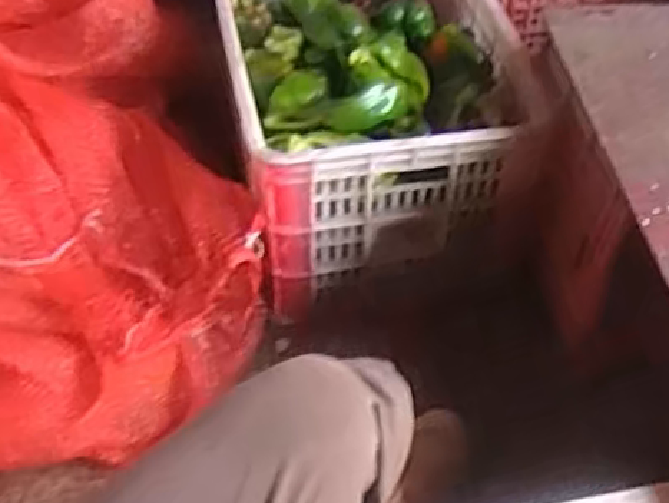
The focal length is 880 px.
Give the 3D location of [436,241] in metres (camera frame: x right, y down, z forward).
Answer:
(0.127, -0.014, 1.070)

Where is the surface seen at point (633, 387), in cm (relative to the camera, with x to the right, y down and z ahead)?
(40.6, 18.2, 116.9)

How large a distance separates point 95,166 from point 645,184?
65.8cm

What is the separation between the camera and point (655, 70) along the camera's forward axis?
3.118ft

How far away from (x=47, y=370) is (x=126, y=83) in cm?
49.7

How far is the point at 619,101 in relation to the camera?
901 millimetres

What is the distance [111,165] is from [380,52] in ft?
1.177

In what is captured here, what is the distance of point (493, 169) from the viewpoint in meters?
0.999

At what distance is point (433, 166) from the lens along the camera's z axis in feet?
3.241

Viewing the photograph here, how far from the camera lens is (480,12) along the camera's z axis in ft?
3.979

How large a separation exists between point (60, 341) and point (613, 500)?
2.064ft

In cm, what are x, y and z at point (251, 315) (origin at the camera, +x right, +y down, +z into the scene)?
(-10.0, 7.8, 111.6)

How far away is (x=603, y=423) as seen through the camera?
1176 millimetres

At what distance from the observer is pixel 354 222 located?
1.036m

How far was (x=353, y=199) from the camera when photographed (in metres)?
1.009

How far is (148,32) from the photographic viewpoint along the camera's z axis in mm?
1265

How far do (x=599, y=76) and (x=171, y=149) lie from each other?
1.701ft

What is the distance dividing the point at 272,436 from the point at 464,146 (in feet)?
1.775
